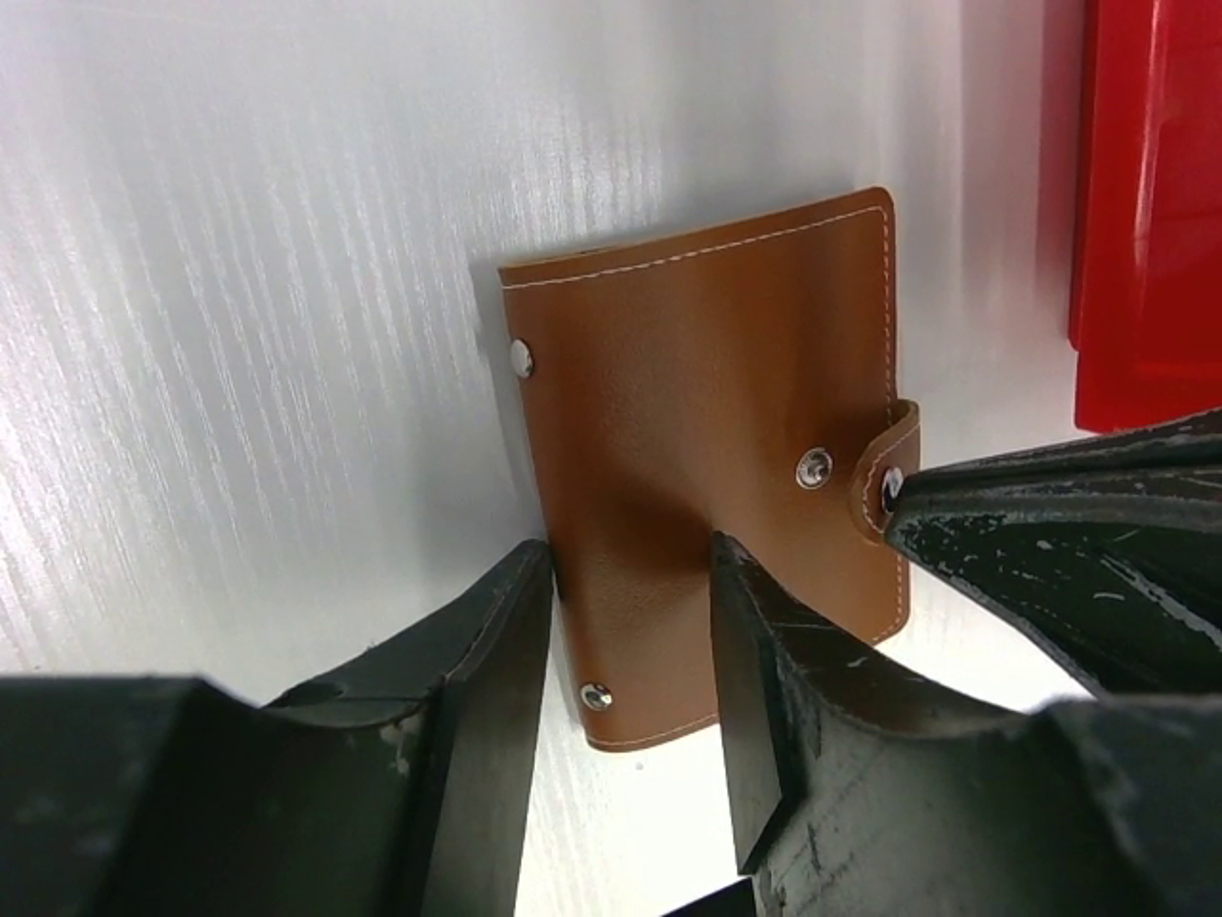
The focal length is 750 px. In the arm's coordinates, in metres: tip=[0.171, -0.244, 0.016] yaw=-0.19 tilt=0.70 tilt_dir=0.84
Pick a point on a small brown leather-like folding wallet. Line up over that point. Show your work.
Small brown leather-like folding wallet: at (707, 371)
Where the gripper would land: (625, 555)
Error right in the picture ≈ 0.013 m
Error up in the picture ≈ 0.037 m
Picture right, in the arm's axes = (cos(yaw), sin(yaw)) = (cos(-0.19), sin(-0.19)) = (0.982, -0.189)
Picture up, in the arm's axes = (-sin(yaw), cos(yaw)) = (0.189, 0.982)
Move = error right × picture right + error up × picture up = 0.013 × (0.982, -0.189) + 0.037 × (0.189, 0.982) = (0.020, 0.034) m
Goal = tip + move = (0.171, -0.244) + (0.020, 0.034) = (0.191, -0.210) m
Distance to move = √(0.020² + 0.034²) = 0.039 m
Lined up before moving (within 0.02 m)? 0.039 ≥ 0.02, so no
